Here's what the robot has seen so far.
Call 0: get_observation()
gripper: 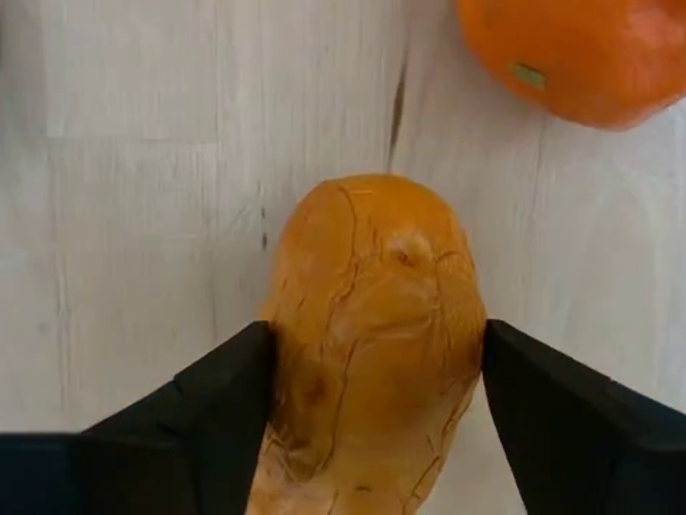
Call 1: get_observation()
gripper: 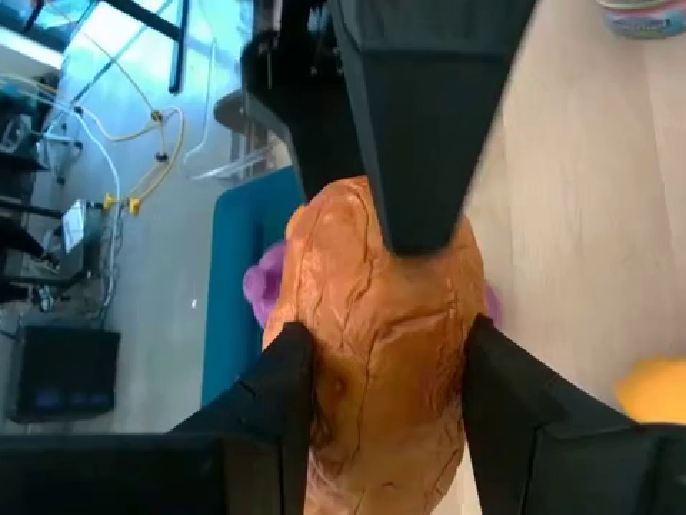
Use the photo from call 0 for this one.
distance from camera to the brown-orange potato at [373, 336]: 85mm
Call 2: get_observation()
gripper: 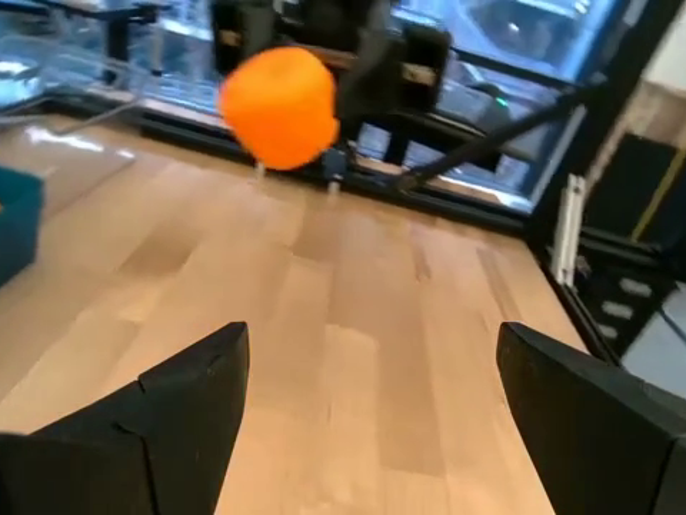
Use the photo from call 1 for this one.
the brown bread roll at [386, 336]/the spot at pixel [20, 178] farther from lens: The spot at pixel [20, 178]
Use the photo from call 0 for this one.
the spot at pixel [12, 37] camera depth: 94mm
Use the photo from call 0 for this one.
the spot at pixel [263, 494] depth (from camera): 95mm
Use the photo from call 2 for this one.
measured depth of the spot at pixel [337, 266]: 514mm
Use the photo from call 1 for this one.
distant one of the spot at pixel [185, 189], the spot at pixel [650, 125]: The spot at pixel [185, 189]
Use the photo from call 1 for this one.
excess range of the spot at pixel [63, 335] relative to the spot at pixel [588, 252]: 2129mm
